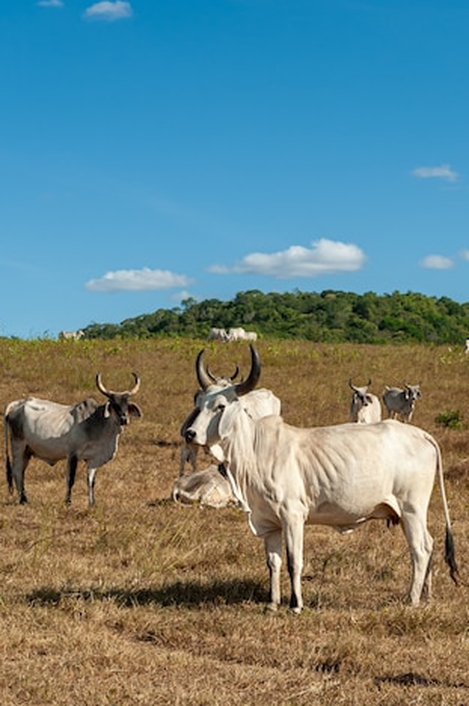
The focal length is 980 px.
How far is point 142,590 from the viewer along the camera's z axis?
8.37m

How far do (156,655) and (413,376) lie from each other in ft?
76.3

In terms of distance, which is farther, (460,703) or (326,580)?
(326,580)

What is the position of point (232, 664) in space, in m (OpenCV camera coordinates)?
(-0.01, 2.02, 6.43)

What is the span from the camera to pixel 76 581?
8.74 meters

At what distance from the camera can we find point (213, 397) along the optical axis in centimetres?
810

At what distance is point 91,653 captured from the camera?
644 cm

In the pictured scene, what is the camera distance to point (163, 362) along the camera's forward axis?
2956cm

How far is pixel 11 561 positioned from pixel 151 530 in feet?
6.40

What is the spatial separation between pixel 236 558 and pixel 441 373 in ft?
68.7

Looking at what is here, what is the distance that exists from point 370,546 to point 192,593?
9.07ft

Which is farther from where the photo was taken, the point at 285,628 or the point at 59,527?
the point at 59,527

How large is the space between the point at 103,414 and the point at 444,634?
25.4 feet

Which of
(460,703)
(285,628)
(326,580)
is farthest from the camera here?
(326,580)

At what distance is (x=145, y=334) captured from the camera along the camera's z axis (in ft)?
142

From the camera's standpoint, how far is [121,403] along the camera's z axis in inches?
540

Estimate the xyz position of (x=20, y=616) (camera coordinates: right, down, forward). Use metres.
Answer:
(-1.58, 1.94, 7.33)

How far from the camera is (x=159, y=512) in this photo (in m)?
12.3

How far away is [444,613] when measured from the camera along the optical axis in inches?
292

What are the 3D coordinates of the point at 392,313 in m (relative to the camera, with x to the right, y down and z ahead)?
(9.29, -2.34, 57.29)

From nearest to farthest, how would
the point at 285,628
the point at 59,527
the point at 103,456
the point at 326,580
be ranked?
the point at 285,628, the point at 326,580, the point at 59,527, the point at 103,456

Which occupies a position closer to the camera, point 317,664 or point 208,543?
point 317,664

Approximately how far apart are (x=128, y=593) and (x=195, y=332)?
141 ft
